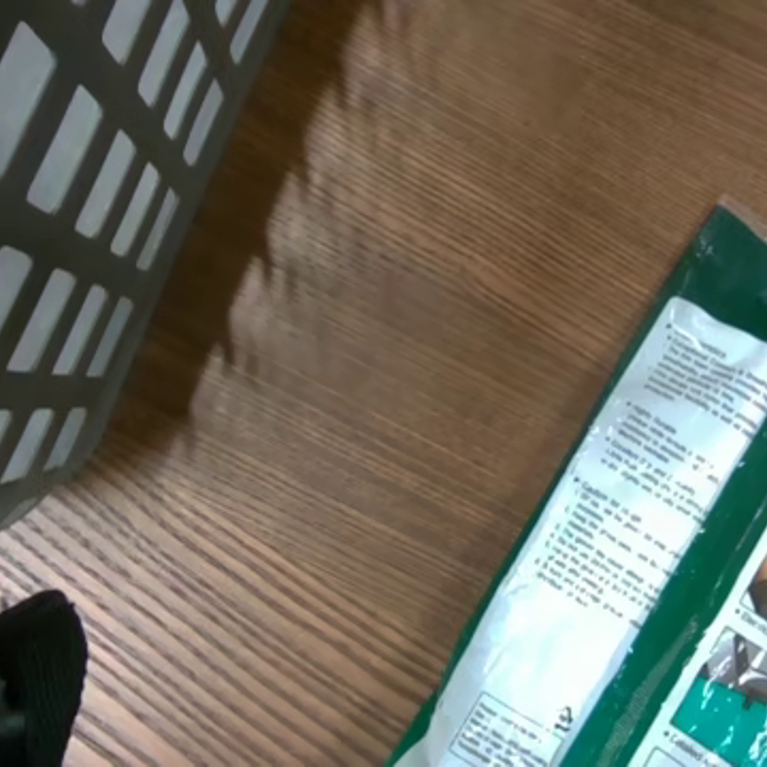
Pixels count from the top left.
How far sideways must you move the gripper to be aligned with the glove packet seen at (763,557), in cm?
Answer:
right: 11.2 cm
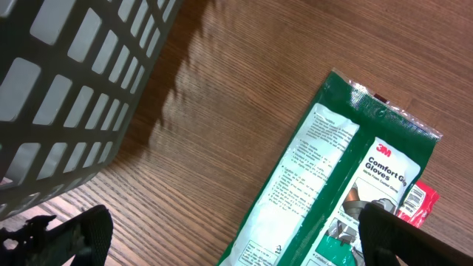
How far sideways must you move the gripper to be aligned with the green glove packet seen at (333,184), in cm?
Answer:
right: 9.8 cm
